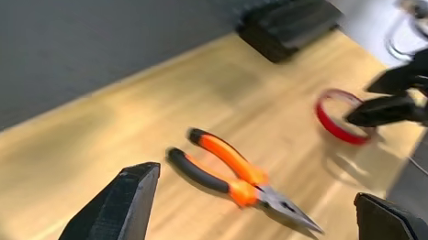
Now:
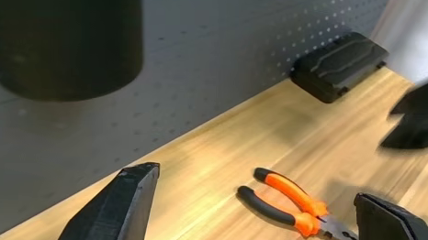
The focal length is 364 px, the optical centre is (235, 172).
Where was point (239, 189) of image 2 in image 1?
[170, 152]
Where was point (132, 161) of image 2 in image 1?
[40, 113]
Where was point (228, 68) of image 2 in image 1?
[162, 10]
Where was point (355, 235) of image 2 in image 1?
[294, 206]
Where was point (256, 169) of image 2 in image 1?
[191, 130]
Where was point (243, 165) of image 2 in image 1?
[175, 124]
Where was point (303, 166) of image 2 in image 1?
[243, 129]
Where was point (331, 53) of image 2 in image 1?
[283, 9]
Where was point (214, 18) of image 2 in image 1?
out of view
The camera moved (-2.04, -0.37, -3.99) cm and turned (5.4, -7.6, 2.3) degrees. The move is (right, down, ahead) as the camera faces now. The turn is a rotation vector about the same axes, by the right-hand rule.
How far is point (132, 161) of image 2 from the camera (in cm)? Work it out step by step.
In image 1: (40, 113)
Lens distortion: small
Corrected for the turn = (40, 113) rotated by (-5.4, 7.6, -2.3) degrees = (98, 157)
Disparity in x = 98 - 132 = -34 px
Pixels from centre = 98 - 235 = -137 px
Depth = (focal length · move right - pixels from centre · move ahead) / disparity = (364 · (-2.04) - (-137) · (-3.99)) / (-34) = (-742.56 - 546.63) / (-34) = -1289.19 / (-34) = 37.9 cm
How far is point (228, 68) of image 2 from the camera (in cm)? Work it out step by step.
In image 1: (162, 10)
Lens distortion: small
Corrected for the turn = (162, 10) rotated by (-5.4, 7.6, -2.3) degrees = (208, 54)
Disparity in x = 208 - 228 = -20 px
Pixels from centre = 208 - 235 = -27 px
Depth = (focal length · move right - pixels from centre · move ahead) / disparity = (364 · (-2.04) - (-27) · (-3.99)) / (-20) = (-742.56 - 107.73) / (-20) = -850.29 / (-20) = 42.5 cm
